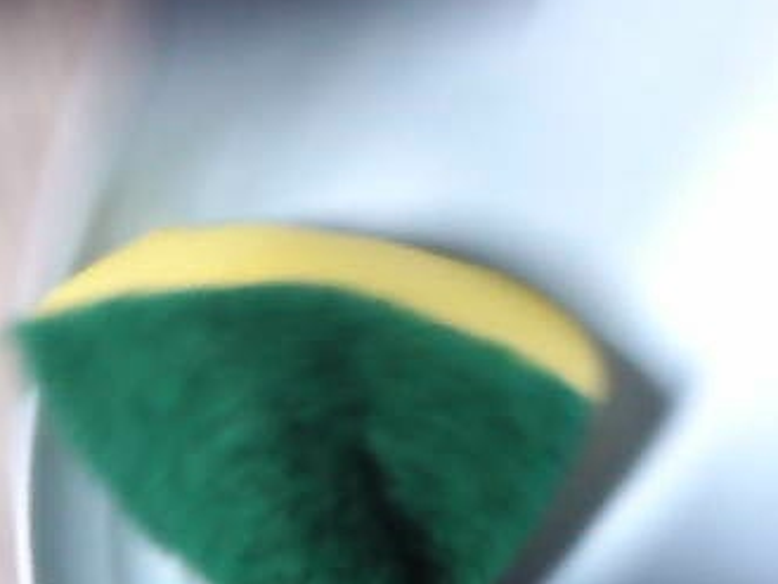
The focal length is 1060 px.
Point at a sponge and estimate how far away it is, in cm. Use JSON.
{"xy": [341, 422], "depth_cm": 12.9}
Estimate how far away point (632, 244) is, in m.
0.14
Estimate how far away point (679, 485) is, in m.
0.15
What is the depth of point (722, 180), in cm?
13.4
